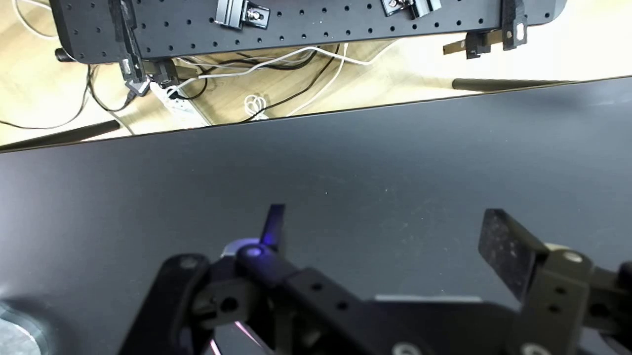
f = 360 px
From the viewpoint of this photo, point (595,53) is 1.367 metres away.
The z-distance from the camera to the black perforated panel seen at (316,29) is 0.549 metres.
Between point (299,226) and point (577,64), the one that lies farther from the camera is point (577,64).
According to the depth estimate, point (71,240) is 0.608 metres from the camera.
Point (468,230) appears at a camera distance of 0.622 metres.
